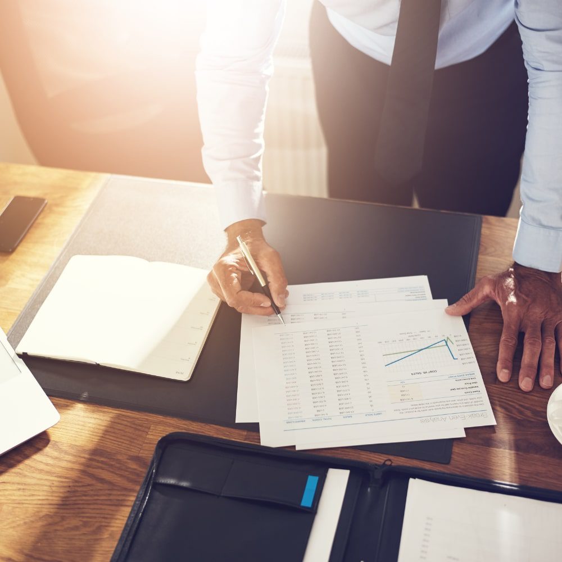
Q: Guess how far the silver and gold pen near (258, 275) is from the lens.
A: It's roughly 120.4cm from the lens.
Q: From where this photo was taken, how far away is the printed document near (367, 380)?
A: Its depth is about 111.3cm.
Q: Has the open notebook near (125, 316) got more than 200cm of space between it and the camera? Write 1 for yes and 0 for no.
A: 0
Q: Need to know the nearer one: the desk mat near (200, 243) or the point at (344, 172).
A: The nearer one is the desk mat near (200, 243).
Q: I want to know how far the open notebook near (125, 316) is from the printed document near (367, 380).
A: About 35.0cm.
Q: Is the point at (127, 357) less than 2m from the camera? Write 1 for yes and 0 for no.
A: 1
